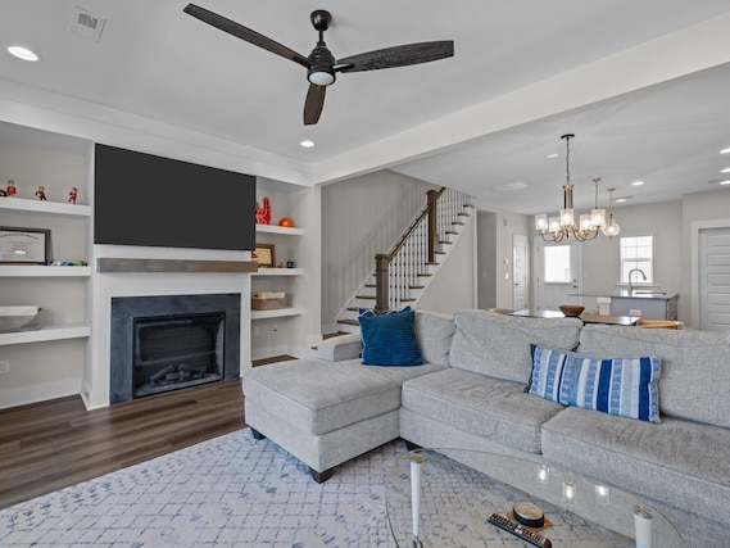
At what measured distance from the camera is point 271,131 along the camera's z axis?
404 centimetres

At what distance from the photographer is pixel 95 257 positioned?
3430 mm

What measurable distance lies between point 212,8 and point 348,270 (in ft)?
14.2

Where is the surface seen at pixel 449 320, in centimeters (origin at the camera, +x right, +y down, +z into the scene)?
(70, 38, 319)

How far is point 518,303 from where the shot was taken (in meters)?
9.48

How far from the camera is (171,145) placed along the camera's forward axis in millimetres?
3919

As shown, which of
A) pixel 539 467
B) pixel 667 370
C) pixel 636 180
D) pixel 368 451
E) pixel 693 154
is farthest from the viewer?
pixel 636 180

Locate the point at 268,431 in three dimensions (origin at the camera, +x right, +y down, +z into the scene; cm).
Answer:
(-64, 105, 256)

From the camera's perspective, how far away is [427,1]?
2167 millimetres

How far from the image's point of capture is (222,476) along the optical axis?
2.26m

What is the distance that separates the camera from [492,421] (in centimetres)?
214

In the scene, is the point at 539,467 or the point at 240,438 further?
the point at 240,438

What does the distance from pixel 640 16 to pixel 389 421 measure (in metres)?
2.89

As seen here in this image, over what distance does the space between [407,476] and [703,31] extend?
3.06 m

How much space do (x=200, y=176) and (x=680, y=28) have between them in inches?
160

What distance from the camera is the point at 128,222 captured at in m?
3.56

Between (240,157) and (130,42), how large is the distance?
6.36 ft

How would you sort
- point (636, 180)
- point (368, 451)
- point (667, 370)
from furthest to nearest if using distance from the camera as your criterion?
point (636, 180) → point (368, 451) → point (667, 370)

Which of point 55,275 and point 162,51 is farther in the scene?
point 55,275

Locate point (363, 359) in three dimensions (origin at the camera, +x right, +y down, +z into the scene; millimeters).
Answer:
(-11, 679, 3055)

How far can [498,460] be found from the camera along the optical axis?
1.82m

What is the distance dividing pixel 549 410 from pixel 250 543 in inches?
65.2

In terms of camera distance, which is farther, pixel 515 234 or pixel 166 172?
pixel 515 234
